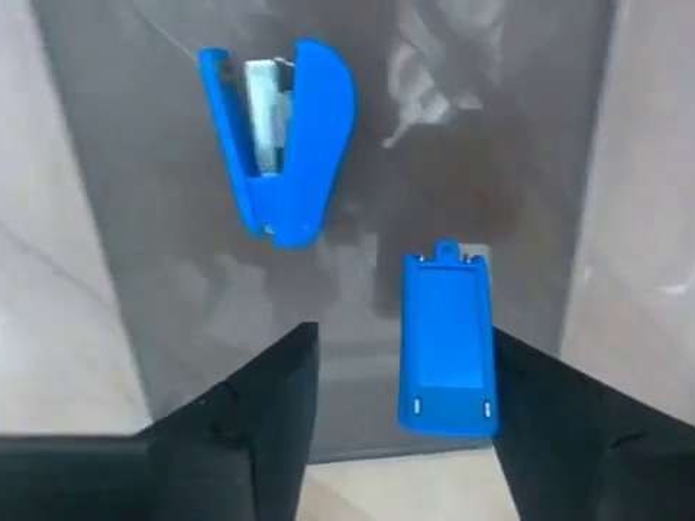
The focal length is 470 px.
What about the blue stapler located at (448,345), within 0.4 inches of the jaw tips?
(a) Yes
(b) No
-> (b) No
